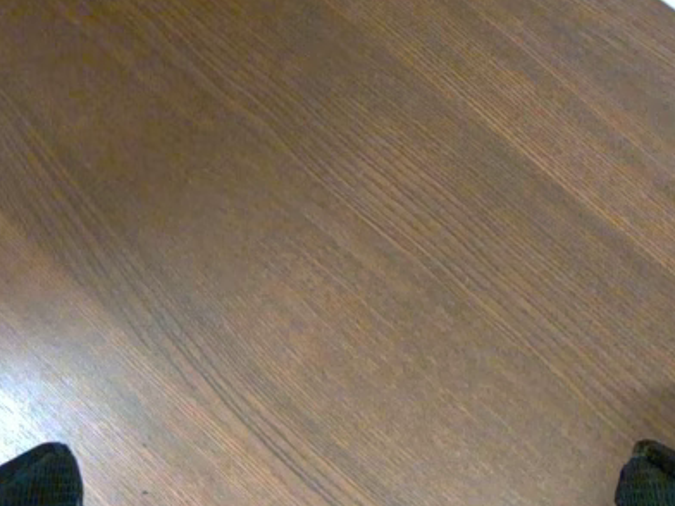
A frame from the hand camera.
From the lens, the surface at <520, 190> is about 38.3 centimeters away.
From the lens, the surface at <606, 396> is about 35.8 centimeters away.
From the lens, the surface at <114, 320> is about 40.8 centimeters away.
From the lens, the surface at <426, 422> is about 37.1 centimeters away.
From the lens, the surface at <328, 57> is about 41.4 centimeters away.
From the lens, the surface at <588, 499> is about 35.1 centimeters away.
